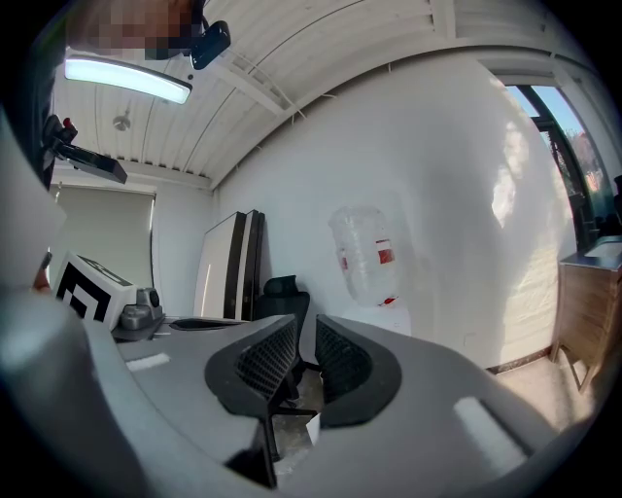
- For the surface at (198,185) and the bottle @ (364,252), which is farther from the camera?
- the surface at (198,185)
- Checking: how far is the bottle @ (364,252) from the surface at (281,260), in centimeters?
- 96.7 centimeters
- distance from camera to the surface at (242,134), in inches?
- 62.1 inches
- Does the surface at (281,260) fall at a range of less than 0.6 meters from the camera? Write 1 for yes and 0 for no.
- 0
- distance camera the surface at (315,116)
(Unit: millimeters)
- 1256 millimeters
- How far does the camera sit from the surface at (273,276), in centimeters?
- 145.3 centimeters
